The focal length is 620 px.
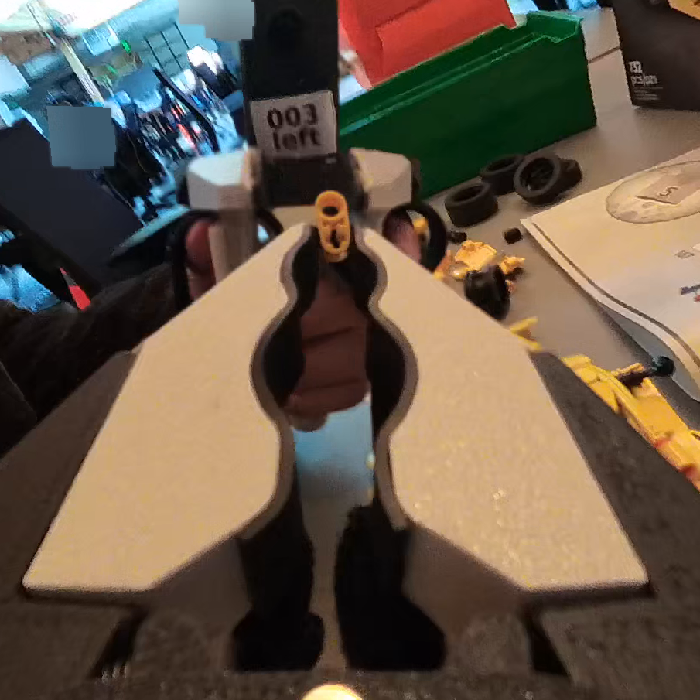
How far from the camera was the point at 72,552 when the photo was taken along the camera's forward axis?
69 millimetres

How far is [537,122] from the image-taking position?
0.60 meters

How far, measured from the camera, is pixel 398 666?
0.22 m

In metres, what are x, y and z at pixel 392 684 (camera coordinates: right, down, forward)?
(0.004, 0.028, 0.055)

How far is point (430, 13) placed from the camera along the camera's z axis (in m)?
1.05

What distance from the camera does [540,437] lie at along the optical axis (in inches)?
3.25

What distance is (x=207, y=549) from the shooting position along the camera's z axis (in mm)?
69

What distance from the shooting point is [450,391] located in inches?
3.51

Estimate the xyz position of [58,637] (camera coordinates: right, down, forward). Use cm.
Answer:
(-2.8, 2.7, 6.2)

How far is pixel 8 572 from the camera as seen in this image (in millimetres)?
67

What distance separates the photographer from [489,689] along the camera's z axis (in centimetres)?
5.5
